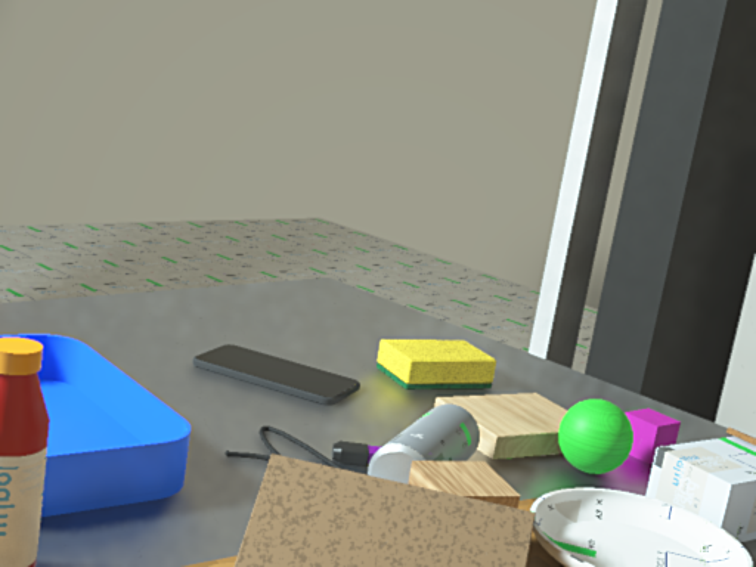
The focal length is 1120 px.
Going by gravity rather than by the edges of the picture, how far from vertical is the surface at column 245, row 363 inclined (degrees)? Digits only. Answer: 90
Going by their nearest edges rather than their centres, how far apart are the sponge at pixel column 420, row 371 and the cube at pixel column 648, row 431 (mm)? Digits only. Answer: 173
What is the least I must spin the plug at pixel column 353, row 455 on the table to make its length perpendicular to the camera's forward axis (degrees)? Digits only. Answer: 5
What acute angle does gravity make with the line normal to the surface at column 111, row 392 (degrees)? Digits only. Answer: 90
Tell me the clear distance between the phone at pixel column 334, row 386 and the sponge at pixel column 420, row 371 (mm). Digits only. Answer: 52
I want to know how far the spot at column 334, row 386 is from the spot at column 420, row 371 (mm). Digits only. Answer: 102
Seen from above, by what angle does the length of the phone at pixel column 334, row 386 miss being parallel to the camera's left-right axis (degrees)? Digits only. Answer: 23
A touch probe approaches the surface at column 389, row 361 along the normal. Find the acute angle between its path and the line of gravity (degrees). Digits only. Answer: 89
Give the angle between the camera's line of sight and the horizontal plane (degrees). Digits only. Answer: 13
